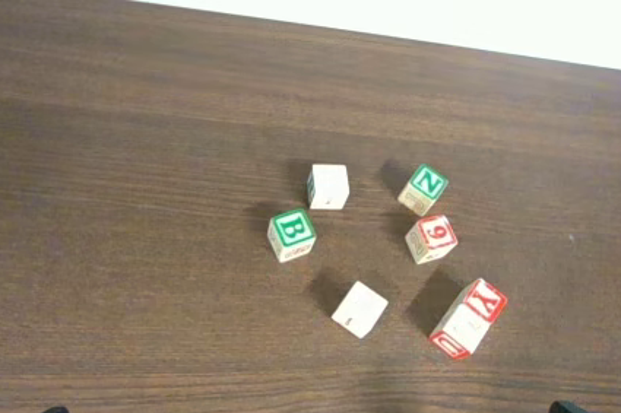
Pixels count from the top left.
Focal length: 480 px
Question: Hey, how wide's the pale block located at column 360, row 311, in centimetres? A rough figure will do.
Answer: 3 cm

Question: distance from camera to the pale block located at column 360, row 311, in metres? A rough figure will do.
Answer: 0.38 m

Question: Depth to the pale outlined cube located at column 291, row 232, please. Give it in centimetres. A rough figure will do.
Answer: 39 cm

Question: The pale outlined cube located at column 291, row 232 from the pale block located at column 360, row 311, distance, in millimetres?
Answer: 86 mm

